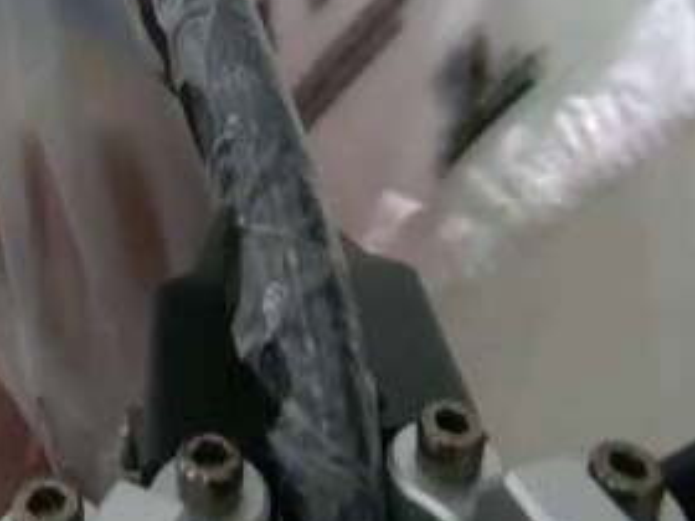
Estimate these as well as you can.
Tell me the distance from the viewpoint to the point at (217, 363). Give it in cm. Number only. 10.3
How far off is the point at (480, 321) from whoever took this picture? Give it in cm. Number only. 37.7
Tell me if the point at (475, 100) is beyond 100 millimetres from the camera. yep
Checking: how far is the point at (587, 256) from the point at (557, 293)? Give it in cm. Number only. 1.7
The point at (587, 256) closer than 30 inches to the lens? yep
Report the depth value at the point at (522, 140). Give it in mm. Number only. 332
